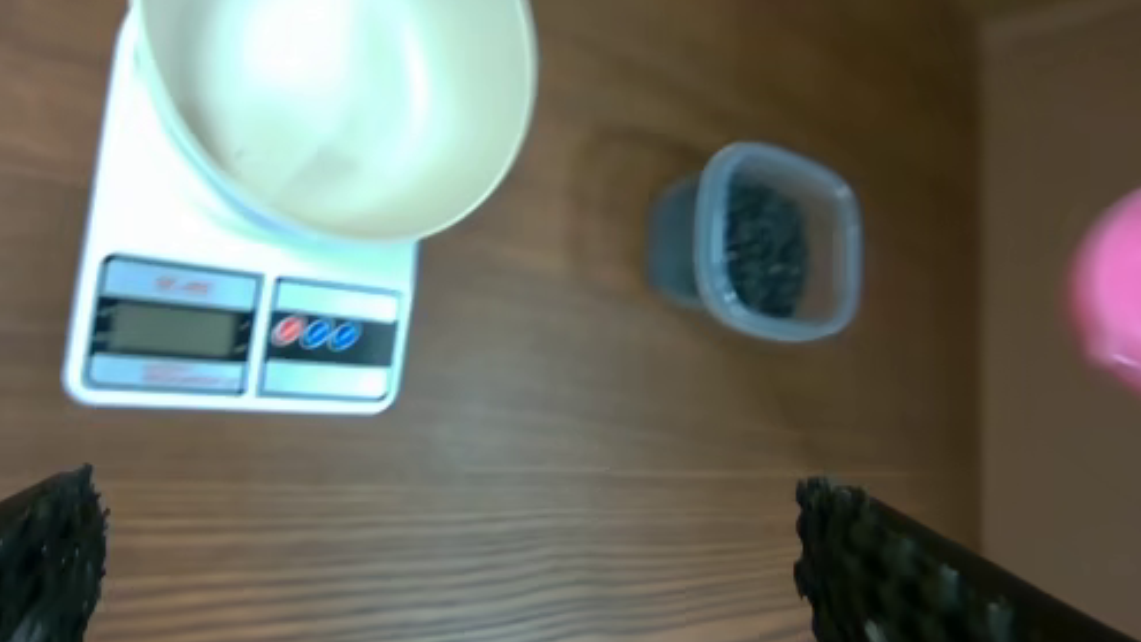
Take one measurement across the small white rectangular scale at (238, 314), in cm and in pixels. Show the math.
True size ≈ 14.9 cm
Edge pixels: (91, 211), (414, 260)
Apparent size = √((414 − 91)² + (260 − 211)²) = 327 px
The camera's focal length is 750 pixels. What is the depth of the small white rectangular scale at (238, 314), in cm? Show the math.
Distance = focal length × true size ÷ apparent size = 750 × 14.9 ÷ 327 = 34.2 cm
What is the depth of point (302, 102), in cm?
33.6
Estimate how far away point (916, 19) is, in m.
0.764
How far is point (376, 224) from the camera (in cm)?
30.6
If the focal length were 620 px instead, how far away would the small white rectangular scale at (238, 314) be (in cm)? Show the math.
Distance = focal length × true size ÷ apparent size = 620 × 14.9 ÷ 327 = 28.3 cm
